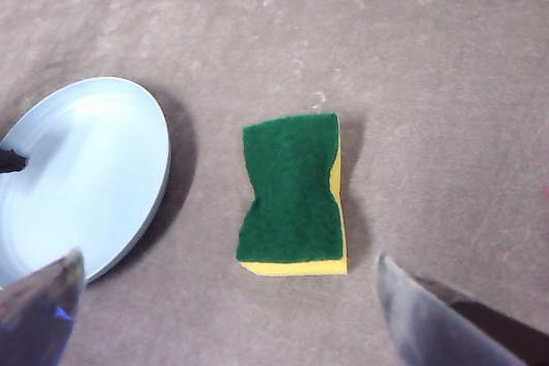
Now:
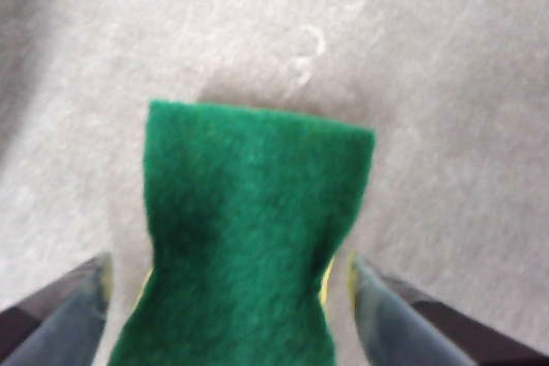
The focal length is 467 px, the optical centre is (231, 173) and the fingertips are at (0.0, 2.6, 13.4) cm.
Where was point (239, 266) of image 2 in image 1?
[289, 185]
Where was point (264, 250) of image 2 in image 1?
[297, 170]
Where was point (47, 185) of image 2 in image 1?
[208, 188]
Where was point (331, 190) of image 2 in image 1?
[321, 140]
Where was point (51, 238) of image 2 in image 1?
[212, 210]
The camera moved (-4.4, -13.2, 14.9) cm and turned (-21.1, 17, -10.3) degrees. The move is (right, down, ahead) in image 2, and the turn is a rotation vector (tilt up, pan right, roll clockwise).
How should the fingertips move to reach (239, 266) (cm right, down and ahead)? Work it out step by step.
Match in image 1: (289, 185)
Lens distortion: small
Corrected for the turn = (289, 185) rotated by (21.1, -17, 10.3) degrees = (161, 4)
Disparity in y = 4 - 266 = -262 px
Pixels from centre = 4 - 173 = -169 px
Depth = (focal length * move down - pixels from centre * move ahead) / disparity = (467 * (-13.2) - (-169) * 14.9) / (-262) = (-6164.4 - (-2518.1)) / (-262) = -3646.3 / (-262) = 13.9 cm
Right of the camera = (x - centre x) * depth / focal length = (239 - 231) * 13.9 / 467 = 0.2 cm
Down from the camera = (y - centre y) * depth / focal length = (266 - 173) * 13.9 / 467 = 2.8 cm
From the fingertips = (right, down, depth) - fingertips = (0.2, 2.8, 13.9) - (0.0, 2.6, 13.4) = (0.2, 0.2, 0.5) cm
Would closing now pinch that exact spot? yes
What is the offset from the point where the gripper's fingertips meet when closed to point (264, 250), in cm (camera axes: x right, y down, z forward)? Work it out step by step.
Match in image 1: (297, 170)
Lens distortion: small
Corrected for the turn = (297, 170) rotated by (21.1, -17, 10.3) degrees = (172, -11)
Disparity in y = -11 - 250 = -261 px
Pixels from centre = -11 - 173 = -184 px
Depth = (focal length * move down - pixels from centre * move ahead) / disparity = (467 * (-13.2) - (-184) * 14.9) / (-261) = (-6164.4 - (-2741.6)) / (-261) = -3422.8 / (-261) = 13.1 cm
Right of the camera = (x - centre x) * depth / focal length = (264 - 231) * 13.1 / 467 = 0.9 cm
Down from the camera = (y - centre y) * depth / focal length = (250 - 173) * 13.1 / 467 = 2.2 cm
From the fingertips = (right, down, depth) - fingertips = (0.9, 2.2, 13.1) - (0.0, 2.6, 13.4) = (0.9, -0.4, -0.3) cm
Would closing now pinch that exact spot? yes
